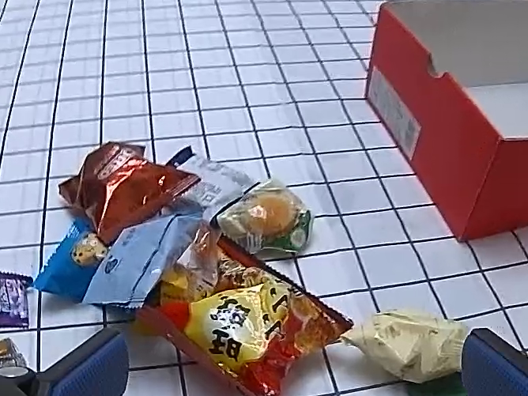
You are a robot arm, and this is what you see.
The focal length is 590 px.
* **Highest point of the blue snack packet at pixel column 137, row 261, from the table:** 6.8 cm
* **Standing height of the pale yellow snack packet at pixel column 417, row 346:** 5.1 cm
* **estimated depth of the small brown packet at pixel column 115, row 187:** 40.4 cm
